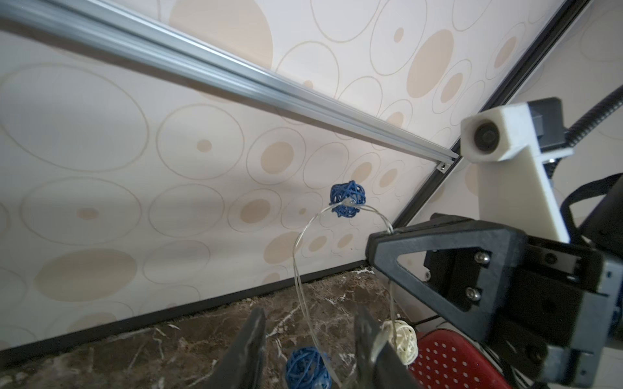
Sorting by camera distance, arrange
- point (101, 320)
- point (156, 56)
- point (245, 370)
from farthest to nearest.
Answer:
point (101, 320) → point (156, 56) → point (245, 370)

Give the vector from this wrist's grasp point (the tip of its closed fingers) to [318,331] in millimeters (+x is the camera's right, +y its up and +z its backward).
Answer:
(22, -248, -412)

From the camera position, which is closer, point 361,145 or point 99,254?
point 99,254

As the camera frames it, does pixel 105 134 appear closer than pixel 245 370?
No

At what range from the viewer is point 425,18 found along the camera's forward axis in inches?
12.91

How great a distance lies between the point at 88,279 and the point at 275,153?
0.324 metres

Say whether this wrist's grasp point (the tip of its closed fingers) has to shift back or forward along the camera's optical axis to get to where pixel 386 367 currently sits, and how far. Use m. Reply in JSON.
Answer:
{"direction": "back", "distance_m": 0.032}

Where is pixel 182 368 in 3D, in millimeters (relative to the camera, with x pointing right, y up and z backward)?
(-206, -266, -354)

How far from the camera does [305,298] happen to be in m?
0.562

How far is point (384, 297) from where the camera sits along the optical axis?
2.279 ft

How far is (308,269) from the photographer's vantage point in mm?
652

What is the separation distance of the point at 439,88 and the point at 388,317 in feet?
1.875

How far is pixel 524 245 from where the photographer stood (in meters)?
0.125

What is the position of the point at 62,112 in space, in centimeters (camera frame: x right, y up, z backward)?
(-22.8, 7.1, -20.1)

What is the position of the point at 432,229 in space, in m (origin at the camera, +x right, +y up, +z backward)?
(0.077, -0.020, -0.137)

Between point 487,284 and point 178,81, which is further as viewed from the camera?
point 178,81

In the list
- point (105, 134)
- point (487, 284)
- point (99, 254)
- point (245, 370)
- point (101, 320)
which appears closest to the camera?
point (245, 370)

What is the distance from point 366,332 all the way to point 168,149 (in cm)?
28.7

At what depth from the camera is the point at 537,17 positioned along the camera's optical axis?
1.525ft

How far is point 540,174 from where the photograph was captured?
0.424 feet

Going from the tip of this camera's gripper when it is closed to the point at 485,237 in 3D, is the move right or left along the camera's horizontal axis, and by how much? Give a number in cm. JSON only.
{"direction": "right", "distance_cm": 10.2}

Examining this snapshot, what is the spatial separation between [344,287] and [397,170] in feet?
1.155

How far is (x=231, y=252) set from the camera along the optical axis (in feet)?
1.456

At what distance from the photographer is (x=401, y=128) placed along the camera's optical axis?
464 millimetres

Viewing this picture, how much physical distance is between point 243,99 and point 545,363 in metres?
0.319

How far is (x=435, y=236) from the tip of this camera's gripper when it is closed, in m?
0.086

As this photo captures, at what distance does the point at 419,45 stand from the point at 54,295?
647mm
